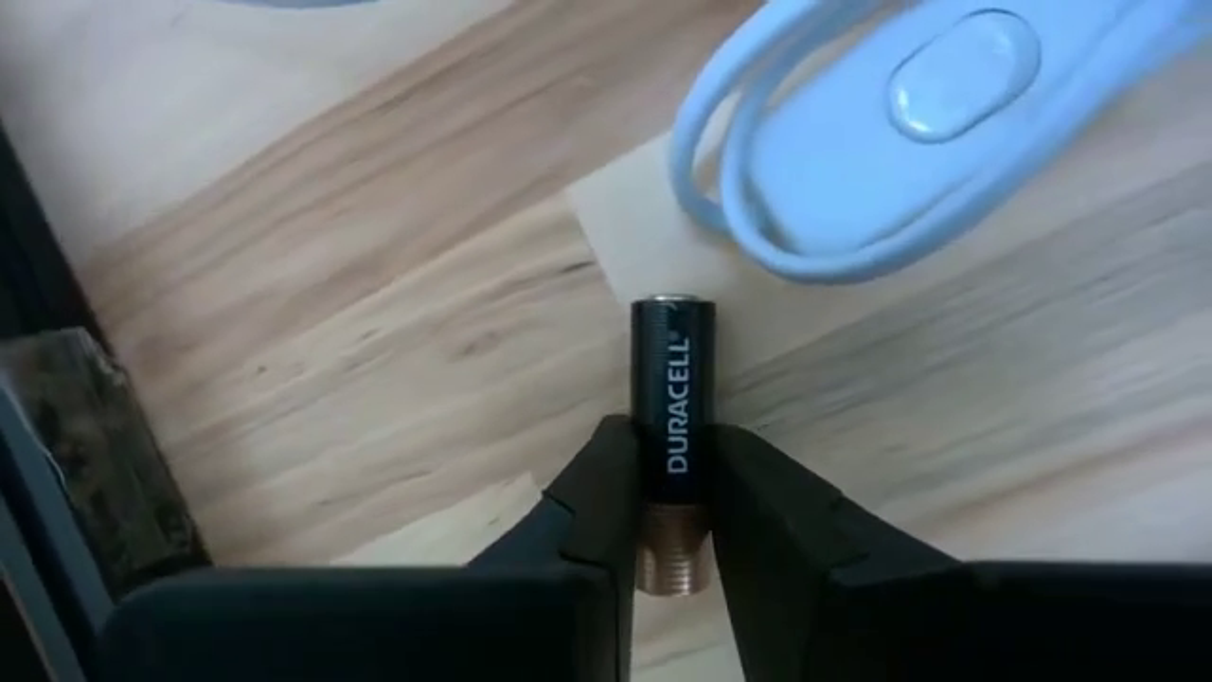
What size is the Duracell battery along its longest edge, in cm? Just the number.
4.4
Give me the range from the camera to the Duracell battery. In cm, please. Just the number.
9.0
